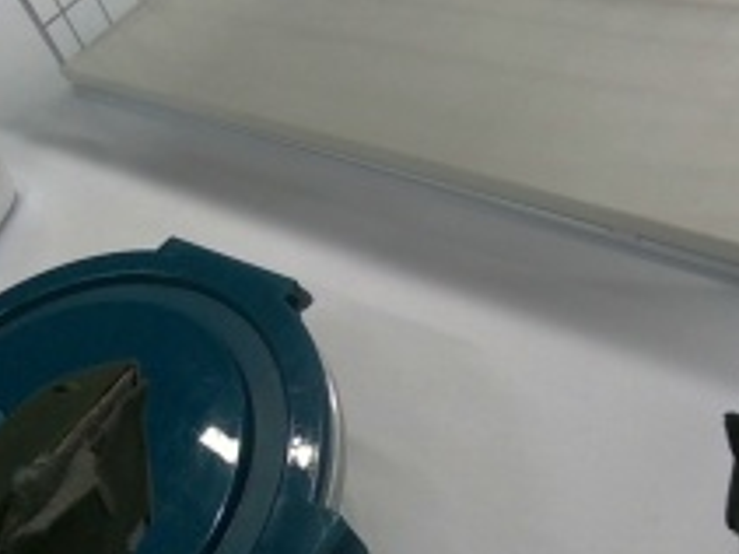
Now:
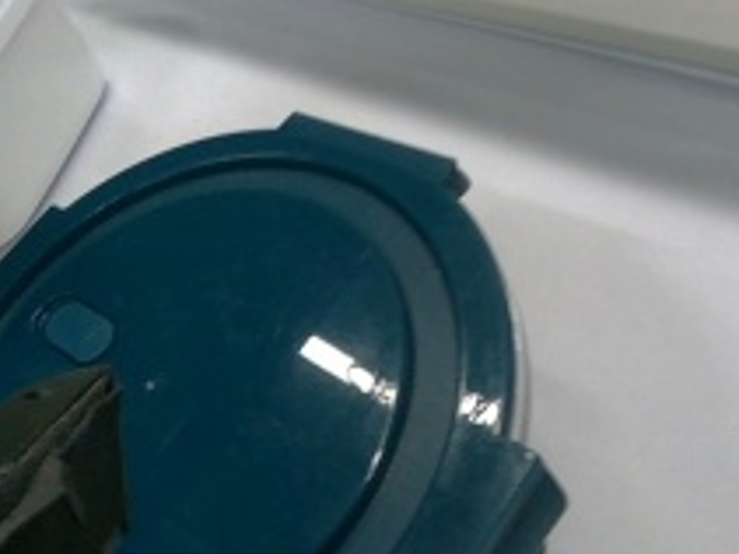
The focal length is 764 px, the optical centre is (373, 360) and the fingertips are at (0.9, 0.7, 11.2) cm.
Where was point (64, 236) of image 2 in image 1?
out of view
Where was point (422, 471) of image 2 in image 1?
[252, 529]
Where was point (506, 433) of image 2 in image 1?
[319, 500]
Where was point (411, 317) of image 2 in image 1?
[252, 407]
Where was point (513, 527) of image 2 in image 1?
out of view
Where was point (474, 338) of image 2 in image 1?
[299, 424]
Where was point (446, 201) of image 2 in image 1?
[287, 315]
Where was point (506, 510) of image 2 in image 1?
out of view
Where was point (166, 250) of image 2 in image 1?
[54, 352]
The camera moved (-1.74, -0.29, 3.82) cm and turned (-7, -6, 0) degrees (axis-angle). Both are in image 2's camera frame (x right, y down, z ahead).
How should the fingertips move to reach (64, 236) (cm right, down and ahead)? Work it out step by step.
Same point in image 1: out of view, so can't triangulate
Estimated depth ≈ 19.3 cm
Right of the camera = (x − centre x) × depth ÷ focal length = (64 − 373) × 19.3 ÷ 764 = -7.8 cm
Down from the camera = (y − centre y) × depth ÷ focal length = (236 − 360) × 19.3 ÷ 764 = -3.1 cm
Offset = (right, down, depth) − fingertips = (-7.8, -3.1, 19.3) − (0.9, 0.7, 11.2) = (-8.7, -3.8, 8.1) cm
Between the fingers? no
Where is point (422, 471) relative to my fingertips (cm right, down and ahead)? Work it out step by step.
Same point in image 1: (252, 529)
Lens distortion: small
Corrected for the turn = (252, 529) rotated by (7, 6, 0) degrees = (335, 432)
Disparity in x = 335 − 422 = -87 px
Pixels from centre = 335 − 373 = -38 px
Depth = (focal length × move right − pixels from centre × move ahead) ÷ disparity = (764 × (-1.74) − (-38) × 3.82) ÷ (-87) = (-1329.36 − (-145.16)) ÷ (-87) = -1184.2 ÷ (-87) = 13.6 cm
Right of the camera = (x − centre x) × depth ÷ focal length = (422 − 373) × 13.6 ÷ 764 = 0.9 cm
Down from the camera = (y − centre y) × depth ÷ focal length = (471 − 360) × 13.6 ÷ 764 = 2.0 cm
Offset = (right, down, depth) − fingertips = (0.9, 2.0, 13.6) − (0.9, 0.7, 11.2) = (0.0, 1.3, 2.4) cm
Between the fingers? no
